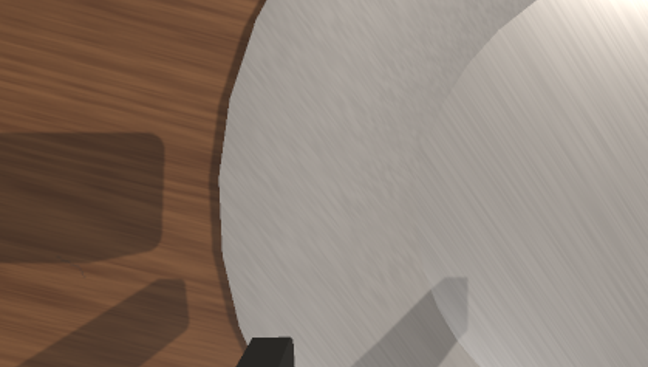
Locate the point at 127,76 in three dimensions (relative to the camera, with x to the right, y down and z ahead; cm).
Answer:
(-5.5, -3.1, 21.5)

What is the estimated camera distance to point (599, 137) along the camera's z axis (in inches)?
7.66

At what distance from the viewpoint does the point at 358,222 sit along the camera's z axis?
0.208 metres

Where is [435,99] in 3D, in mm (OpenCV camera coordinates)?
(31, -23, 198)

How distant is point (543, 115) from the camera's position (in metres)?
0.195

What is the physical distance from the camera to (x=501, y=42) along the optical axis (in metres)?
0.191

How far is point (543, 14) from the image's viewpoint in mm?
187

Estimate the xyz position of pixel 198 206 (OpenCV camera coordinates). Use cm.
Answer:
(-3.6, 0.6, 22.4)

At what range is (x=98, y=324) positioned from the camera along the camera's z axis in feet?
0.788

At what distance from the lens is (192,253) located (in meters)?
0.228

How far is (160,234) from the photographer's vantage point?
0.228 m

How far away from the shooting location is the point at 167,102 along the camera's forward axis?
0.707 ft
